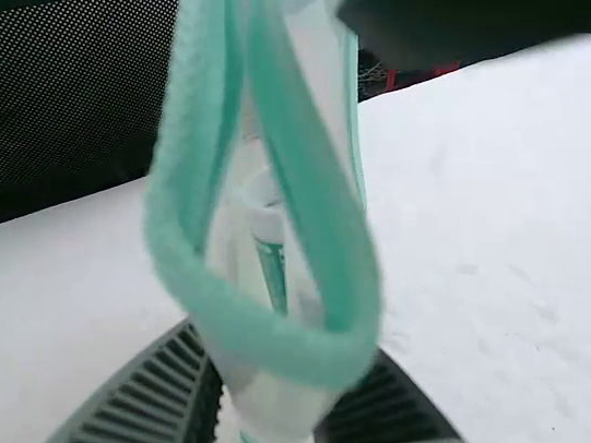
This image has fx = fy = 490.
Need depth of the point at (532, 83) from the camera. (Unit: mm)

roughly 541 mm

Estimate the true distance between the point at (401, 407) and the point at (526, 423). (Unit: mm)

roughly 185 mm

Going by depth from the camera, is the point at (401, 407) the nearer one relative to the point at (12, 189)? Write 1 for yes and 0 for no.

1

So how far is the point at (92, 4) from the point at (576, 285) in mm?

roughly 459 mm

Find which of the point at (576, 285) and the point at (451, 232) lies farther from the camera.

the point at (451, 232)

